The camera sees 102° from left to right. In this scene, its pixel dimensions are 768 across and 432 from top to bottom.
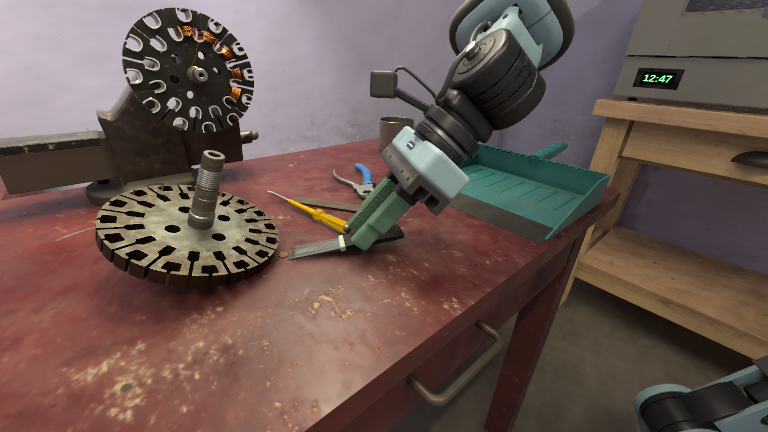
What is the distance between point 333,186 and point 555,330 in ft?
3.875

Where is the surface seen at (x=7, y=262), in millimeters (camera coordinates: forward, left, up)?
(324, 392, -48)

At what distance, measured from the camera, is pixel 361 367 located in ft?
0.747

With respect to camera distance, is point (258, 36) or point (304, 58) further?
point (304, 58)

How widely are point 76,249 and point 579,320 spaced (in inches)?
61.80

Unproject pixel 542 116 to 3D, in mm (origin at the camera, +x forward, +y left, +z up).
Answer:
(1747, -889, 558)

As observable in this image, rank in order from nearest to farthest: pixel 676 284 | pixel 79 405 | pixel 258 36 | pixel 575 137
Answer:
1. pixel 79 405
2. pixel 258 36
3. pixel 676 284
4. pixel 575 137

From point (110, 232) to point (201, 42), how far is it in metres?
0.273

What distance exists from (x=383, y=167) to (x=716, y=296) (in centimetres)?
132.2

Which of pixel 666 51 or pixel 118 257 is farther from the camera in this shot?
pixel 666 51

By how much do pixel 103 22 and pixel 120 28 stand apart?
28 millimetres

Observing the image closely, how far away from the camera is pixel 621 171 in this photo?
1.449m

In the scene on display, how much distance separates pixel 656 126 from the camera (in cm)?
98.5

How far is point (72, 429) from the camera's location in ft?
0.606

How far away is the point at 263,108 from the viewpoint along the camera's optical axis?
0.959 metres

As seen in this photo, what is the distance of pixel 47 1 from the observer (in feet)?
2.024

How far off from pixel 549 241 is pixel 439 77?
1208mm

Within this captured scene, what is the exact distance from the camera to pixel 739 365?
3.740 ft

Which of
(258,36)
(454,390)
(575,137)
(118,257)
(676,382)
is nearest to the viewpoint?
(118,257)

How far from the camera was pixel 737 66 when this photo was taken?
81.3cm

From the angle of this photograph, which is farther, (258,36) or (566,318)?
(566,318)

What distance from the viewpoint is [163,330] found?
0.252m

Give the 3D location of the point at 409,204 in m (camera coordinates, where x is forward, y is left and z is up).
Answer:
(0.323, -0.026, 0.012)
